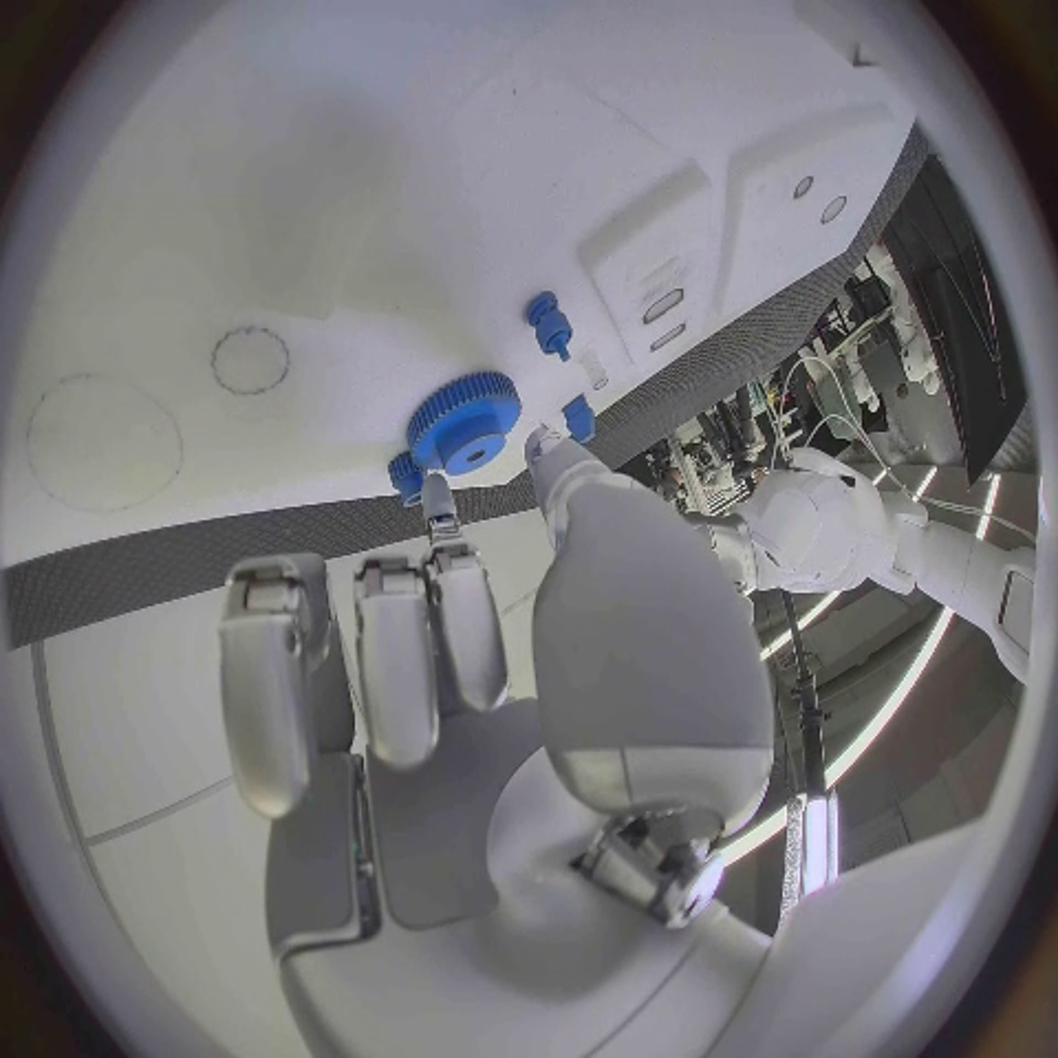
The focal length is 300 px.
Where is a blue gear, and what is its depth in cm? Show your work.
Pixel: (468, 419)
Edge pixels: (410, 452), (519, 397)
Span in pixels = sqrt((519 - 410)**2 + (452 - 397)**2) = 122 px
True span ~ 5.8 cm
Distance from the camera = focal length * true span / span in pixels = 300 * 5.8 / 122 = 14.3 cm
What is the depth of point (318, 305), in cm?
6.1
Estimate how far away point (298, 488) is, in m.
0.13
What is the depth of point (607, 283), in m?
0.10
